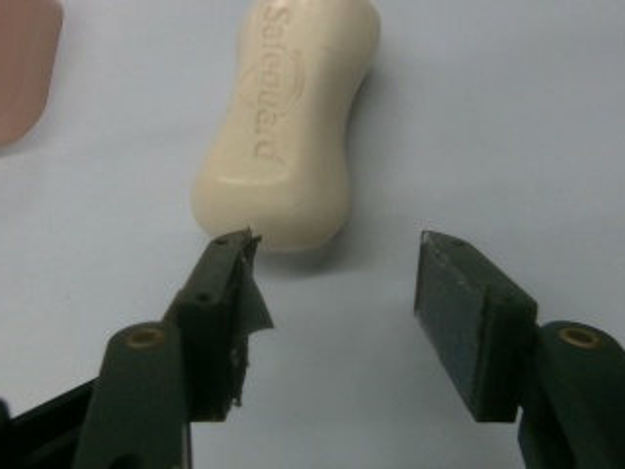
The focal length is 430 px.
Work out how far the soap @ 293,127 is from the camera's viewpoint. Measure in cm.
Around 13.8 cm
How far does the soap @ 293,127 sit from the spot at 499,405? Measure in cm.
Around 9.8 cm
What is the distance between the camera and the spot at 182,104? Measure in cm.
Around 18.1 cm
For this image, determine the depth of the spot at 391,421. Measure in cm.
Around 13.1 cm
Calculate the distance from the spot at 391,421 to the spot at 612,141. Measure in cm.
Around 11.9 cm
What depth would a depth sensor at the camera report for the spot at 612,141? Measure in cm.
Around 14.7 cm
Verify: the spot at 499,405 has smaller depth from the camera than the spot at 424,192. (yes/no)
Yes
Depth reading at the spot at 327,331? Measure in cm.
Around 14.2 cm
